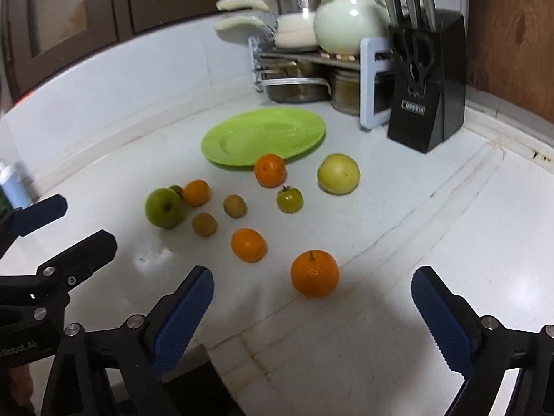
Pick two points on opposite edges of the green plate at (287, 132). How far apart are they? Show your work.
Actual size ≈ 22.1 cm
Opposite edges: (201, 147), (325, 124)
Apparent size = √((325 - 201)² + (147 - 124)²) = 126 px
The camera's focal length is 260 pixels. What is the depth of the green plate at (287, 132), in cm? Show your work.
Distance = focal length × actual size / apparent size = 260 × 22.1 / 126 = 45.6 cm
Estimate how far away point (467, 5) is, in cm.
32.0
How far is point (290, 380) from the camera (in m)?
0.155
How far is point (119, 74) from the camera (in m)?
0.439
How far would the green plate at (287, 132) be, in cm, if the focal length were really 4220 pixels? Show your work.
Distance = focal length × actual size / apparent size = 4220 × 22.1 / 126 = 740.2 cm
